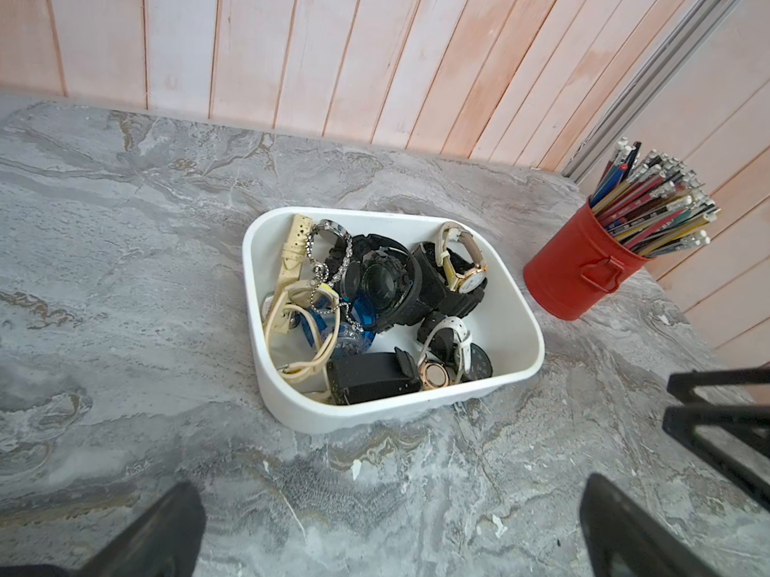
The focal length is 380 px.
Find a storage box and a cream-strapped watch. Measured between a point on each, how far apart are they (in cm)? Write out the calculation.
Storage box: pixel (501, 322), depth ≈ 36.3 cm
Cream-strapped watch: pixel (459, 281), depth ≈ 33.7 cm
Difference across the image ≈ 5.7 cm
Depth difference = 36.3 - 33.7 = 2.6 cm
Straight-line distance = √(difference across the image² + depth difference²) = √(5.7² + 2.6²) = 6.3 cm
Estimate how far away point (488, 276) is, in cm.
37.6
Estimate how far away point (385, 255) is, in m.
0.338
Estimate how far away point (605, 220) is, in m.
0.406
